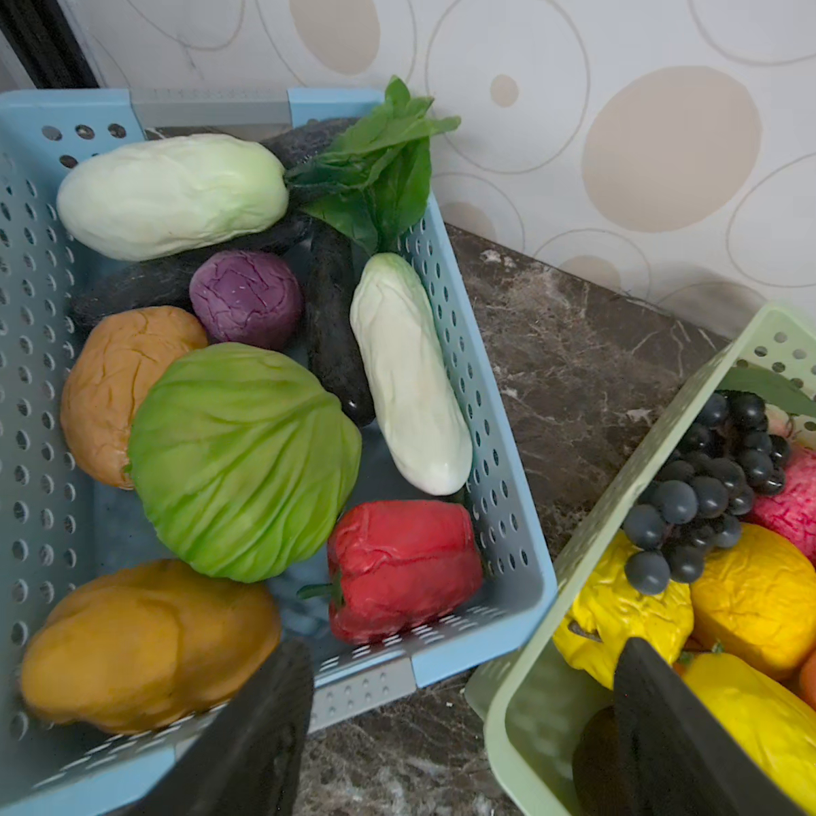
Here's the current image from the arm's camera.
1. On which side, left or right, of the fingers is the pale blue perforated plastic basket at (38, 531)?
For the pale blue perforated plastic basket, it's left.
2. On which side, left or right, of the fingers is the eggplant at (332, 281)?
For the eggplant at (332, 281), it's left.
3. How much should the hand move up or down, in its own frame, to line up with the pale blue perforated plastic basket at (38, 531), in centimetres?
Go 4.3 cm down.
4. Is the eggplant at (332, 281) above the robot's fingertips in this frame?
Yes.
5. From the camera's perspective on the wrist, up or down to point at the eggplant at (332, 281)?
Shift up.
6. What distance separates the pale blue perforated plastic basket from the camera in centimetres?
It's 19.4 cm away.
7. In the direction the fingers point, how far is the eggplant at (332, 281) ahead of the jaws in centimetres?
20.8 cm from the fingertips.
